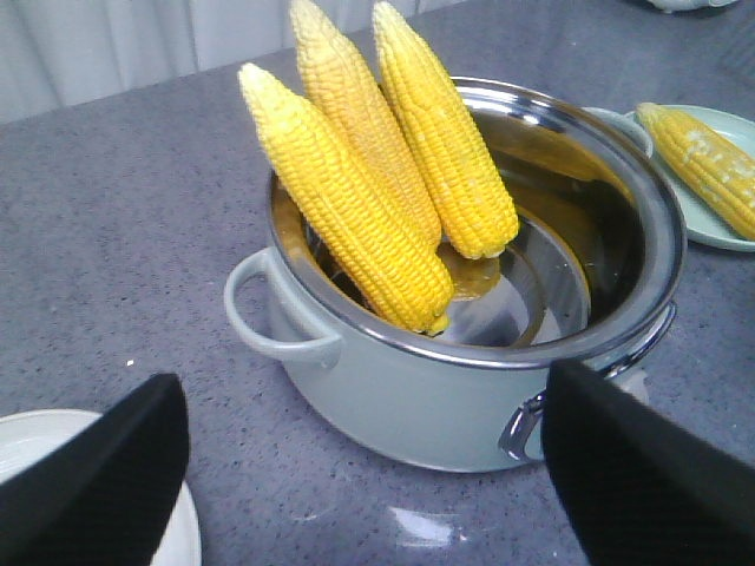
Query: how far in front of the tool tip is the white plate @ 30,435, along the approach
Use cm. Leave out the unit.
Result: 19
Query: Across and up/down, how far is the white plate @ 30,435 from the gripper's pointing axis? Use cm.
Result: 20 to the left, 15 down
